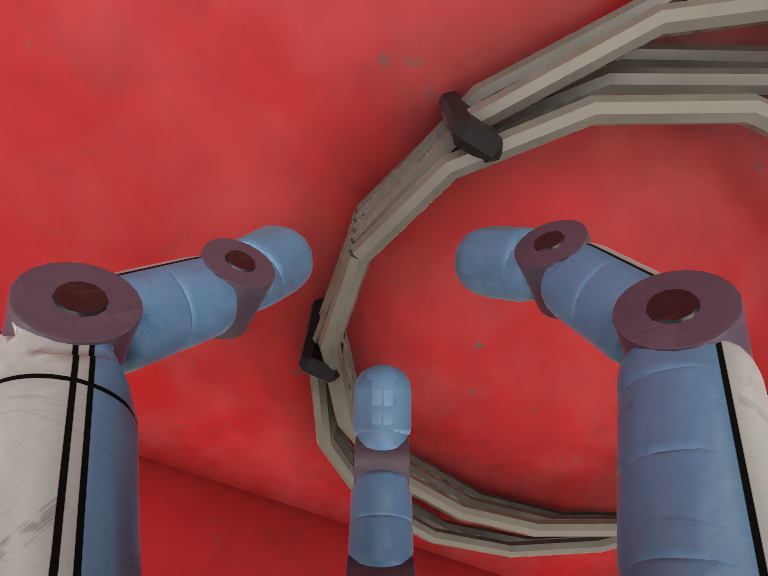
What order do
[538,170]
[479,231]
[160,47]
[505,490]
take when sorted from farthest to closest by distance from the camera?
[505,490] > [538,170] > [160,47] > [479,231]

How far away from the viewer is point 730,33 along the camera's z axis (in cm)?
14.9

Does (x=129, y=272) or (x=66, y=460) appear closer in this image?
(x=66, y=460)

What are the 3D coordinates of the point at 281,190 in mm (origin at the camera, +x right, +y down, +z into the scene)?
(-39, -37, 179)

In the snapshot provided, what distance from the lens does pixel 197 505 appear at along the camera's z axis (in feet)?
0.856

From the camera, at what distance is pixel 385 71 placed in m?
0.156

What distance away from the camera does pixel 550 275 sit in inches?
3.81

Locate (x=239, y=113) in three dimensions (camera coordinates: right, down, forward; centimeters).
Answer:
(-5.0, -6.0, 16.4)

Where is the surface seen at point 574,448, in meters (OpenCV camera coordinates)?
(0.104, 0.088, 0.259)

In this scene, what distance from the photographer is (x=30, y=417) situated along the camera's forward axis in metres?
0.056

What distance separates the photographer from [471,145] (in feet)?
0.418

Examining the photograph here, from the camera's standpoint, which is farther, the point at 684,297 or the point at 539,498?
the point at 539,498

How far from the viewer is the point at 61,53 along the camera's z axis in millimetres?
154

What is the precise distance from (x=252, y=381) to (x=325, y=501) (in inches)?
4.09

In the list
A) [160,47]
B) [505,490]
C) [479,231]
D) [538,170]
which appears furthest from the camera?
[505,490]

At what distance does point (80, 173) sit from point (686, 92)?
0.205 m

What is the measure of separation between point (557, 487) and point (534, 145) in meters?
0.224

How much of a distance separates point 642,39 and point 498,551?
0.249 meters

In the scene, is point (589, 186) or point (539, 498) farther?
point (539, 498)

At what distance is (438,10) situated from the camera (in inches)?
5.77

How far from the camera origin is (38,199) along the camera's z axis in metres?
0.181

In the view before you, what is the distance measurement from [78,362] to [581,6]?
0.163m

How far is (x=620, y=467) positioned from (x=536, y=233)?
0.058 metres
